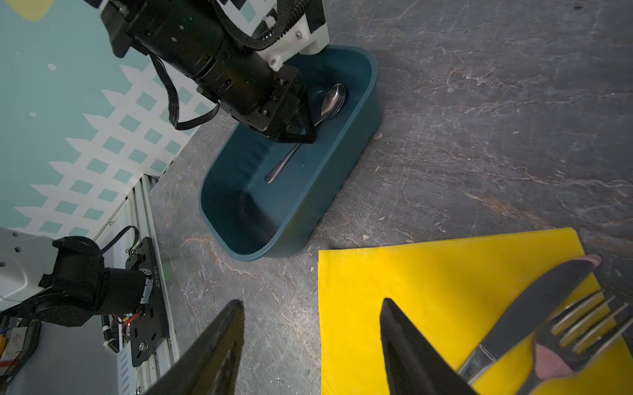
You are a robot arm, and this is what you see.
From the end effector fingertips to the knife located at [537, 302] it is 0.167m.
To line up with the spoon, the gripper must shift right.
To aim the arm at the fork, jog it 0.156m to the right and 0.064m down.
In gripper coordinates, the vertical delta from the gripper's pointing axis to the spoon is 0.055m up.
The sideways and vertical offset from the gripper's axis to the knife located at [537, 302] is 0.156m to the right and 0.045m down.
